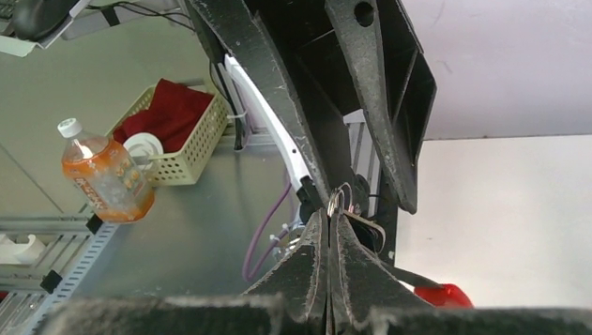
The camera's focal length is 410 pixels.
Distance of pixel <509, 225> from camera < 0.2 m? Format: JSON

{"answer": false}

How much is the distance from pixel <509, 225> to pixel <171, 51>? [m] Format: JSON

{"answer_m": 0.824}

What is the depth value of pixel <171, 51>? [m] Format: JSON

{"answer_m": 0.990}

Looking at this photo, is pixel <95, 96> or pixel <187, 195> farther from where the picture was taken? Format: JSON

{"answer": "pixel <95, 96>"}

Give me the depth of pixel <351, 210>. [m] Format: JSON

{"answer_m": 0.174}

Work out how far pixel <203, 274> is from the camera's viewpoint. [m] Format: JSON

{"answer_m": 0.624}

